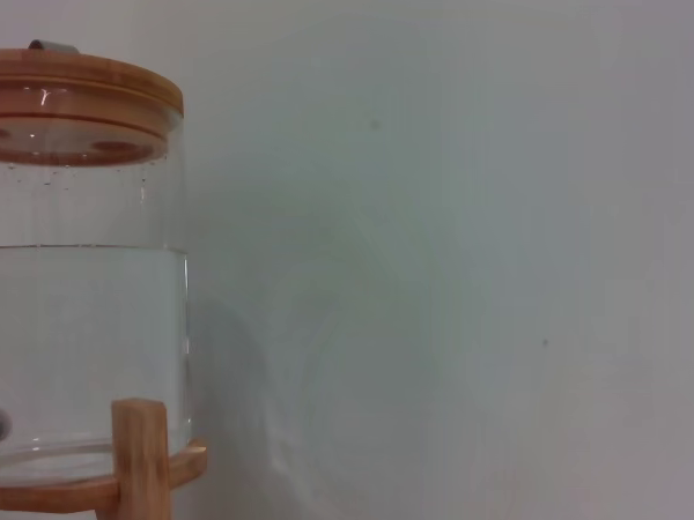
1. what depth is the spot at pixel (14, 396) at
36.5 centimeters
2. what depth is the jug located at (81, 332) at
37.4 centimeters
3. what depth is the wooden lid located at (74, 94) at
34.7 centimeters
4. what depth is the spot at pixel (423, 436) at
45.9 centimeters
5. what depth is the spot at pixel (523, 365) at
42.8 centimeters
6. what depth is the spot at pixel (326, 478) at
49.6 centimeters
